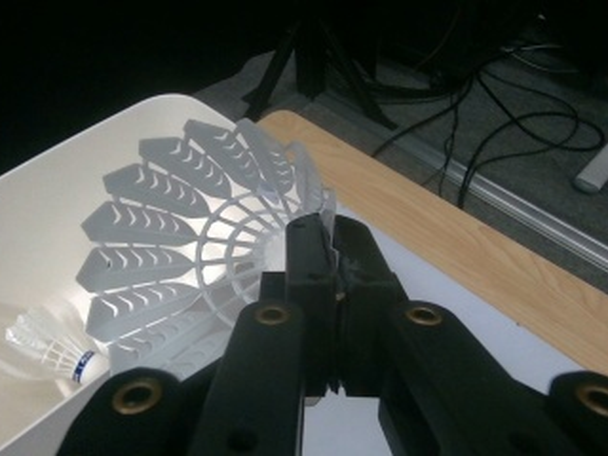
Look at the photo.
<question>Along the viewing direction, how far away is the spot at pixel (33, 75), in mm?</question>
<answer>~1041 mm</answer>
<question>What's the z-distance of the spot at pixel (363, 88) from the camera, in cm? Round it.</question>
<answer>~145 cm</answer>
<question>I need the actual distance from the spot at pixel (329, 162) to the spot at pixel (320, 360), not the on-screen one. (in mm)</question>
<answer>~463 mm</answer>
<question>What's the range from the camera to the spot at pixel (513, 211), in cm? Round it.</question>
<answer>~122 cm</answer>
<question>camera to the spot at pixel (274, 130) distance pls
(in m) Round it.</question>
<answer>~0.57 m</answer>
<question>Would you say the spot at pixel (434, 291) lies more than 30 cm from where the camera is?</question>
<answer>Yes</answer>
